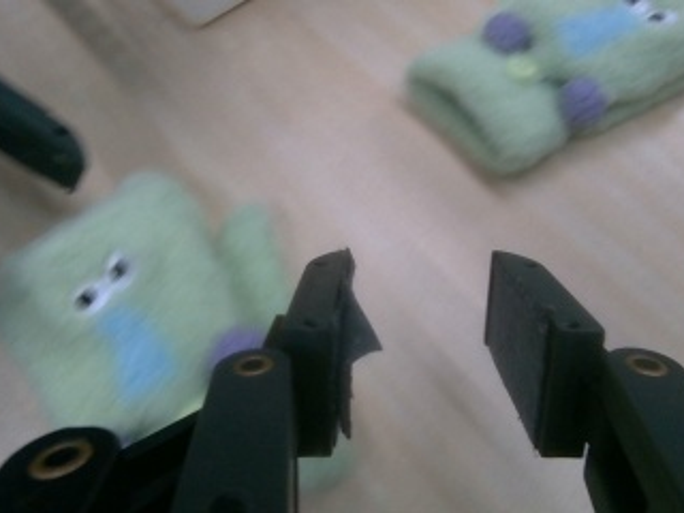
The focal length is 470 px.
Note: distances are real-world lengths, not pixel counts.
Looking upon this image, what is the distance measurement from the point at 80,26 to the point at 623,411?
0.262m

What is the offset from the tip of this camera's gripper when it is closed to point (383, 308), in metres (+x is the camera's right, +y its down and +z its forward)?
(-0.004, 0.010, 0.038)

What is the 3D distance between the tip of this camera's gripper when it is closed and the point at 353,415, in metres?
0.049

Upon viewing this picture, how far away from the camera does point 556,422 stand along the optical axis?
0.071 meters

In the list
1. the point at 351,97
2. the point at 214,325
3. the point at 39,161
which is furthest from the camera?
the point at 351,97

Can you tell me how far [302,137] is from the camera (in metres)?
0.182

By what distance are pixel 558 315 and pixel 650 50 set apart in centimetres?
13.7

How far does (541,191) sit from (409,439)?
0.095m

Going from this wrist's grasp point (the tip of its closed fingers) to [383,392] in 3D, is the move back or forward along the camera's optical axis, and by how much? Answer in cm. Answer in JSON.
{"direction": "forward", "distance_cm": 2.7}

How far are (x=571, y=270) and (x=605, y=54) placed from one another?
3.00 inches

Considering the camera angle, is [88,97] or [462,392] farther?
[88,97]

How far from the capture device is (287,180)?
0.174 metres

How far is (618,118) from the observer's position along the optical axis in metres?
0.163

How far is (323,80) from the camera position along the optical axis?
0.193 m

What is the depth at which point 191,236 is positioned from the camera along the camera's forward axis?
0.141 meters

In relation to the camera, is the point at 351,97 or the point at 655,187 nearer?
the point at 655,187

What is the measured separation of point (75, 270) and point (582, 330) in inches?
5.18

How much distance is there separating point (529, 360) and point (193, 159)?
149 millimetres

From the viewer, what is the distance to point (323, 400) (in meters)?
0.075

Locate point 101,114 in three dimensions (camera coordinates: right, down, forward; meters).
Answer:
(-0.099, -0.059, 0.199)

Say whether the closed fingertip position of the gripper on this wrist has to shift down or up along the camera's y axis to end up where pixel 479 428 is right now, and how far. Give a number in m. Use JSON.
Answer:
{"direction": "down", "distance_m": 0.043}

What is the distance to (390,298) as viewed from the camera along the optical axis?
5.91 inches

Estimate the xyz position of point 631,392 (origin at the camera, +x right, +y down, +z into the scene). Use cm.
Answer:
(3.9, 1.8, 5.9)

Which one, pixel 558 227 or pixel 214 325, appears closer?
pixel 214 325

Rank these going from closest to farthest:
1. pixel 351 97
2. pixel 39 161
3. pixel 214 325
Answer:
1. pixel 214 325
2. pixel 39 161
3. pixel 351 97

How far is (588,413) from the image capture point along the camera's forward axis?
0.228 ft

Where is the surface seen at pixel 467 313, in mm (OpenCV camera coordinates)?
(40, 18, 145)
